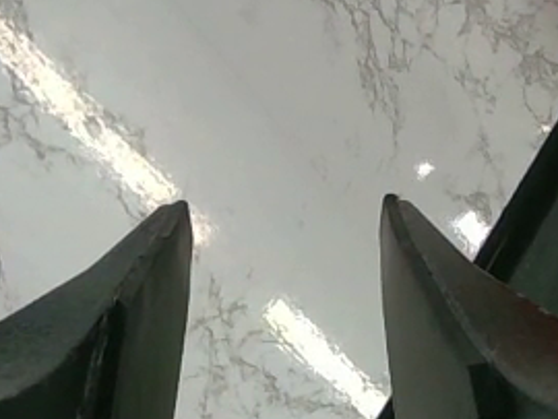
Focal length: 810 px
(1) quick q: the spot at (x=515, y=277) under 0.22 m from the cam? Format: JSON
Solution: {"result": false}
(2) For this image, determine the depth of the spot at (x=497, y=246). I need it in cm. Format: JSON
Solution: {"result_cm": 52.9}
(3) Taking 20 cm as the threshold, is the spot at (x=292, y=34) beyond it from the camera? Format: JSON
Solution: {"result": true}
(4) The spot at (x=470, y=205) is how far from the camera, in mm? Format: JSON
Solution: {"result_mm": 501}
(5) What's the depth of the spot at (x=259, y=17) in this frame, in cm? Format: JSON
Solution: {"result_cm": 38.5}
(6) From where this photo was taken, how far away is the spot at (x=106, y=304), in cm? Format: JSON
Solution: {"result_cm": 9.8}
